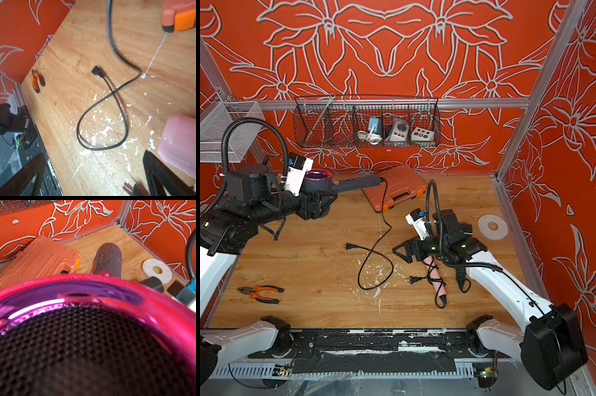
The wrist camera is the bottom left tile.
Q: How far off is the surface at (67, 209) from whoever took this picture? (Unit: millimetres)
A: 632 millimetres
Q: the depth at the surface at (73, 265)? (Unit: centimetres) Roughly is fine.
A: 59 centimetres
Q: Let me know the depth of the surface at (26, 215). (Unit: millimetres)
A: 528 millimetres
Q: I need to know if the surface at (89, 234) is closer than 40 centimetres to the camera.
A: No
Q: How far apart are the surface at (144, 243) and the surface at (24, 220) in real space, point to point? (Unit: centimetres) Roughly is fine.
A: 63 centimetres
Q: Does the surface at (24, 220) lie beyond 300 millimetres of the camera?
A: Yes
